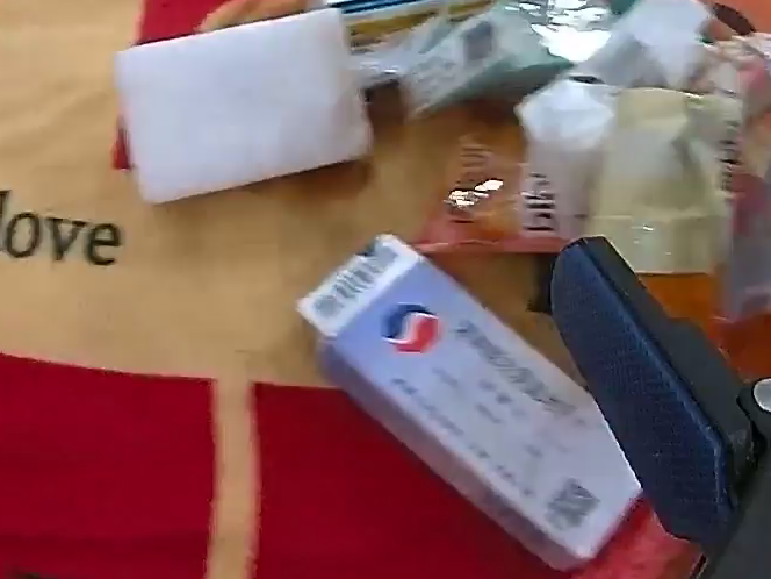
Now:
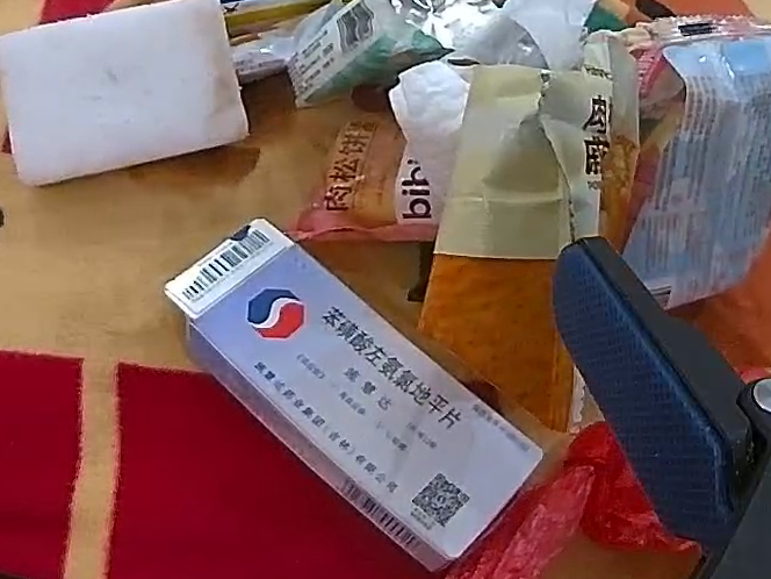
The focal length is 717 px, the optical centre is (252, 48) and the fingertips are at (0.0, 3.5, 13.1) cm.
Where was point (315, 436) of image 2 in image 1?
[454, 448]
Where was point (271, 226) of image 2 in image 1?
[399, 241]
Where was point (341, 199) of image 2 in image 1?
[468, 213]
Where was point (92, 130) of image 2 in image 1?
[218, 148]
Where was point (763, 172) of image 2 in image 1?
out of view
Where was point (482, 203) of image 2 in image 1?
[629, 220]
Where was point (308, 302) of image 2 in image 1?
[441, 316]
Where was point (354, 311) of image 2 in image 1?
[484, 323]
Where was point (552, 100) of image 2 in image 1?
[695, 122]
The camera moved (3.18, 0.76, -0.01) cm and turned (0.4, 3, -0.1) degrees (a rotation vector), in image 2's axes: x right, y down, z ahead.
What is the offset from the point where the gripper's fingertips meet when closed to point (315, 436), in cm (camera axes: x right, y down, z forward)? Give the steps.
Same point in image 1: (454, 448)
Lens distortion: too large to triangulate
Depth ≈ 18.2 cm
Right of the camera ≈ 1.8 cm
Down from the camera ≈ 11.0 cm
Offset = (right, down, depth) − fingertips = (1.8, 11.0, 18.2) − (0.0, 3.5, 13.1) = (1.8, 7.5, 5.1) cm
Between the fingers? no
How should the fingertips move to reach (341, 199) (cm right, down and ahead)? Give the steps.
Same point in image 1: (468, 213)
Lens distortion: too large to triangulate
Depth ≈ 24.5 cm
Right of the camera = (x − centre x) × depth / focal length = (341 − 252) × 24.5 / 717 = 3.0 cm
Down from the camera = (y − centre y) × depth / focal length = (199 − 48) × 24.5 / 717 = 5.2 cm
Offset = (right, down, depth) − fingertips = (3.0, 5.2, 24.5) − (0.0, 3.5, 13.1) = (3.0, 1.7, 11.4) cm
Between the fingers? no
